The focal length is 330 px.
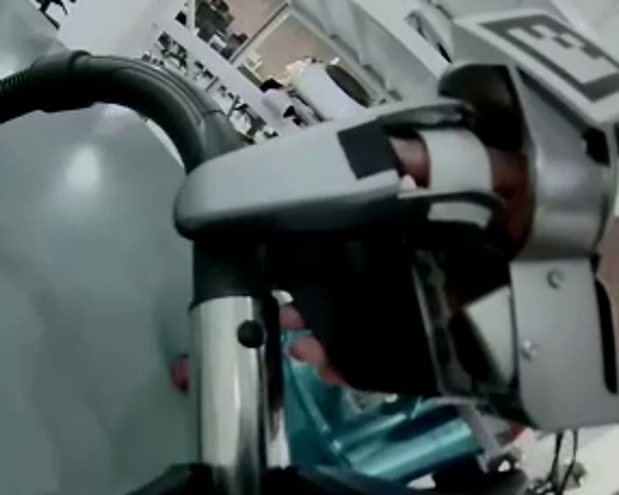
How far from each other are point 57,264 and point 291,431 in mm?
381

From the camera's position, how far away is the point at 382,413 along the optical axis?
32.0cm

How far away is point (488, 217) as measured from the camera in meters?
0.105

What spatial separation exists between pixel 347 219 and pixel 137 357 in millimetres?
391

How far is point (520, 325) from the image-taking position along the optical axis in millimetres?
90

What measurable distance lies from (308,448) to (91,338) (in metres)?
0.300

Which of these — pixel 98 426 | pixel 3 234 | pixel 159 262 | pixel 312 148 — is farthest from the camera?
pixel 159 262

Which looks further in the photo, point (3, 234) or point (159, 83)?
point (3, 234)

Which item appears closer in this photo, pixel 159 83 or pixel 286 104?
pixel 159 83

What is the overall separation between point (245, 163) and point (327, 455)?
342 mm

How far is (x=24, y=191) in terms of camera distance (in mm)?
388

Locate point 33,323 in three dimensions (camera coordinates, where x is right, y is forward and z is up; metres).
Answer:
(-0.311, 0.280, -0.077)

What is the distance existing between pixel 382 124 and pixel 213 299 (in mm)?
77

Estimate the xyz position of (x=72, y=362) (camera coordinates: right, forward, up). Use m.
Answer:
(-0.268, 0.292, -0.126)

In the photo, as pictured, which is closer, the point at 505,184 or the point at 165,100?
the point at 505,184

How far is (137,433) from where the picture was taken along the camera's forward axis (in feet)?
0.980

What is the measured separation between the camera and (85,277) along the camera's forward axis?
1.273 feet

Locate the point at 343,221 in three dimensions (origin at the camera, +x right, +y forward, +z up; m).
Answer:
(0.011, 0.105, 0.008)

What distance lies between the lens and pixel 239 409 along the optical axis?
8.8cm

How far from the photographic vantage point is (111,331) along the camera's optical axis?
36.6 cm

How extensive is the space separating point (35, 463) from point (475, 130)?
0.393 metres

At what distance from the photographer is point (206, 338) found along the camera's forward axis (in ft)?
0.312

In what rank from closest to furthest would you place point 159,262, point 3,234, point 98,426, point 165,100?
point 165,100 < point 98,426 < point 3,234 < point 159,262
